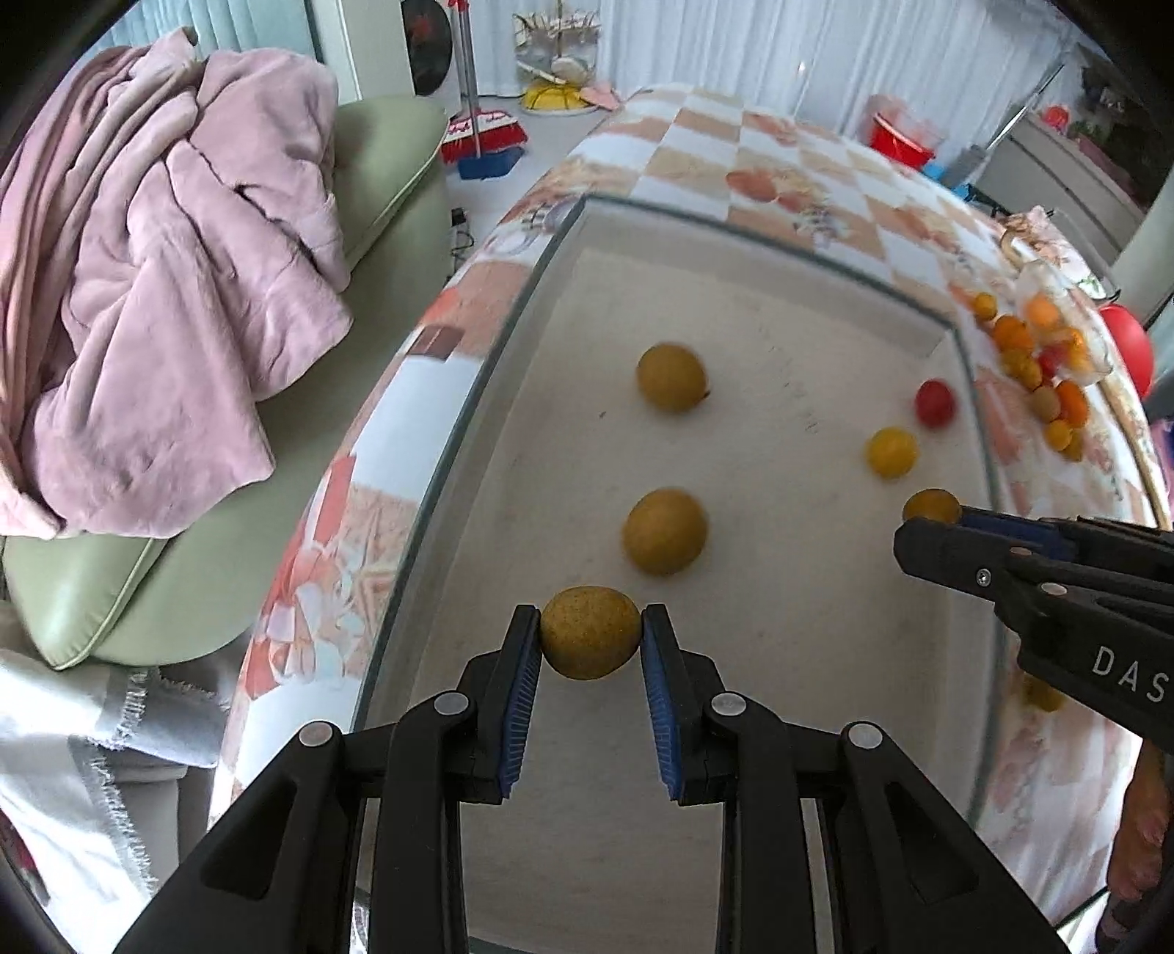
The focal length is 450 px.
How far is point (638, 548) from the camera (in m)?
0.133
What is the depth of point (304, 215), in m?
0.290
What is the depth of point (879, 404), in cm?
18.1
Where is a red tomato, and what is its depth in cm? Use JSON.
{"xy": [935, 405], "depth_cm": 16.9}
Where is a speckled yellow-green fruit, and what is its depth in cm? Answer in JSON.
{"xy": [588, 624], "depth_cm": 10.8}
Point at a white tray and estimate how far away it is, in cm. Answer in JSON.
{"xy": [797, 597], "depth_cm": 14.6}
